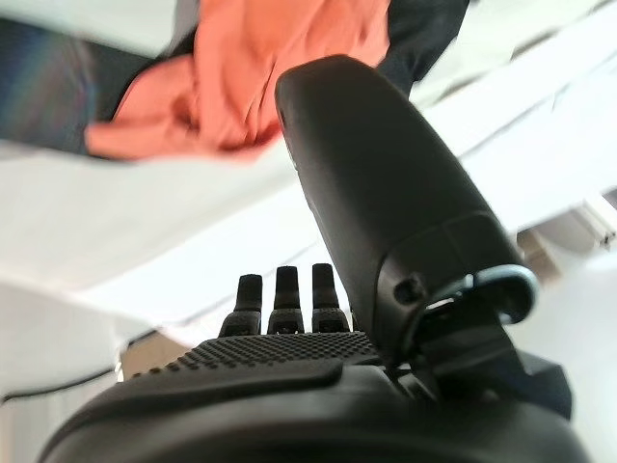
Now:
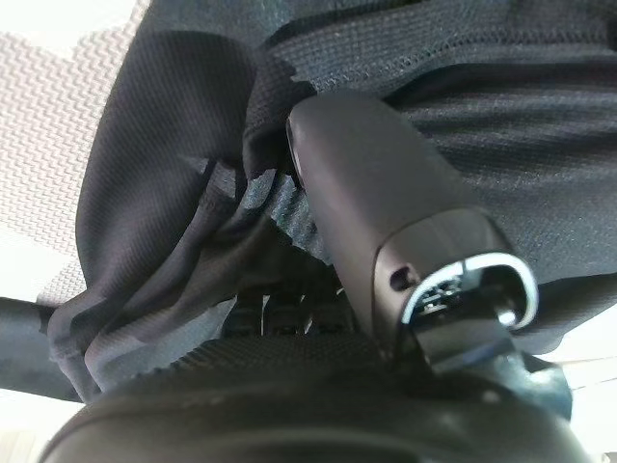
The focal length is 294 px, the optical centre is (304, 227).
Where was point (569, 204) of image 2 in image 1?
out of view
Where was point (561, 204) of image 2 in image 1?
out of view
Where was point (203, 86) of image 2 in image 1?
out of view
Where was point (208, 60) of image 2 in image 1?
out of view
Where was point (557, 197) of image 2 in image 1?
out of view
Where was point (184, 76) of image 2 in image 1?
out of view
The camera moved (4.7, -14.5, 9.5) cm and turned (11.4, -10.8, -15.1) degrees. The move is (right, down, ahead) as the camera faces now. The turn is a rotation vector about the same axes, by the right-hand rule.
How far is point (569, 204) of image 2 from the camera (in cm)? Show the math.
Match in image 1: out of view, so can't triangulate
Estimated depth: about 11.7 cm
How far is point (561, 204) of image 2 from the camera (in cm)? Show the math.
Match in image 1: out of view, so can't triangulate
Estimated depth: about 11.7 cm
